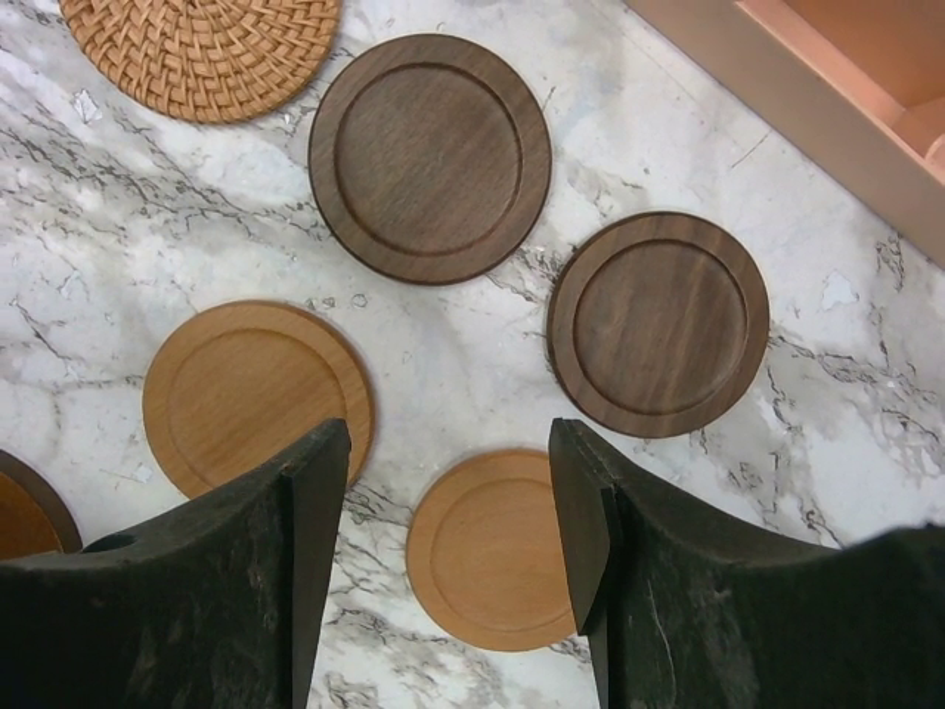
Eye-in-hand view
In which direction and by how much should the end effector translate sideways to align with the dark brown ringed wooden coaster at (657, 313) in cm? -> It's 8.0 centimeters to the right.
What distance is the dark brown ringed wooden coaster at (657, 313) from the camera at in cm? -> About 22.8 centimeters from the camera.
